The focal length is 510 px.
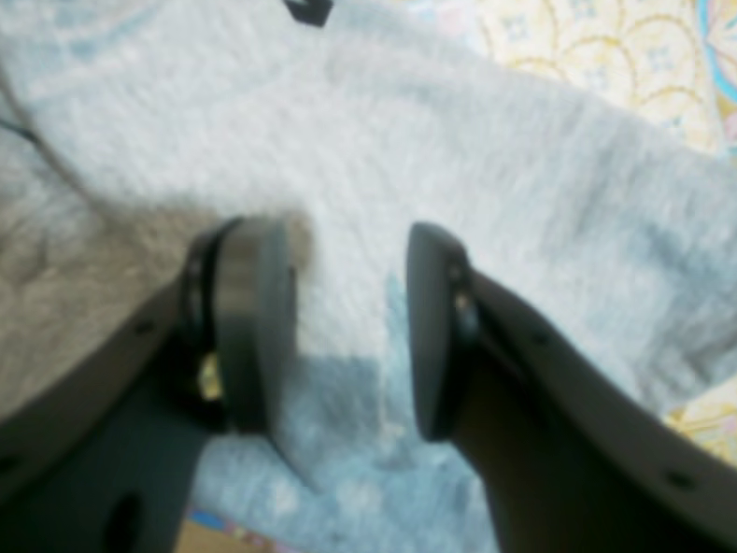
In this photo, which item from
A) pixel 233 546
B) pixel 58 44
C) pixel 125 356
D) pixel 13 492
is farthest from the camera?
pixel 233 546

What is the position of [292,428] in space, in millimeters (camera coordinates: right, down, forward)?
(-26, 52, 172)

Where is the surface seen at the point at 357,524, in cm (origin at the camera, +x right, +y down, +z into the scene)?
(-0.5, 9.6, 19.6)

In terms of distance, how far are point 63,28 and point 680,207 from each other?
19.9 cm

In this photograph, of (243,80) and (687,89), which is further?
(687,89)

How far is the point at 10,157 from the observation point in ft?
0.521

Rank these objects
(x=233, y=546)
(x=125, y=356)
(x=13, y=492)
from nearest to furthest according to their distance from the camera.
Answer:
(x=13, y=492), (x=125, y=356), (x=233, y=546)

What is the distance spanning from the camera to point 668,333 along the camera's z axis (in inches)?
7.74

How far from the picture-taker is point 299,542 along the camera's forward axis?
0.627 ft

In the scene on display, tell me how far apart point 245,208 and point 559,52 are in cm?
13.9

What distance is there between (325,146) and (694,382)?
6.22 inches

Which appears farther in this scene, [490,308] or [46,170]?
[46,170]

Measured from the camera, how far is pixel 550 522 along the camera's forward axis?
0.072 metres

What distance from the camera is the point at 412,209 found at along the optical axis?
0.184 meters

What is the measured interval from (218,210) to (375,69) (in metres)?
0.076

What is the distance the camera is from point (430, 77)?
0.597ft

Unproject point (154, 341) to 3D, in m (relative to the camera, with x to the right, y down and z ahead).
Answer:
(-0.034, 0.010, 0.080)

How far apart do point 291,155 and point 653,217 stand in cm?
12.4

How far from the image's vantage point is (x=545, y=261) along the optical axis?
0.637 ft

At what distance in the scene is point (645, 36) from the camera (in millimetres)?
211

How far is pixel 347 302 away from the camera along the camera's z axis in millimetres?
164

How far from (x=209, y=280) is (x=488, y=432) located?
0.054 meters

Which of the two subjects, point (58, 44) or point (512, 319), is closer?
point (512, 319)
